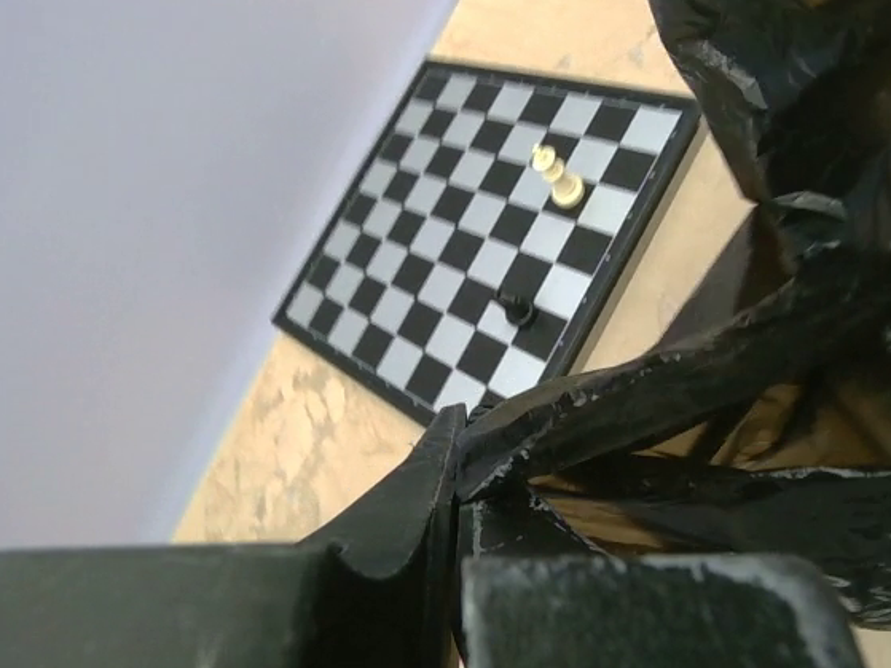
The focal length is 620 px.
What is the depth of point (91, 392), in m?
0.553
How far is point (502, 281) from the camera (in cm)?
49.4
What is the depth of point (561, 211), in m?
0.489
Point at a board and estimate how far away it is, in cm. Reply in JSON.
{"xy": [447, 220], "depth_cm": 54.5}
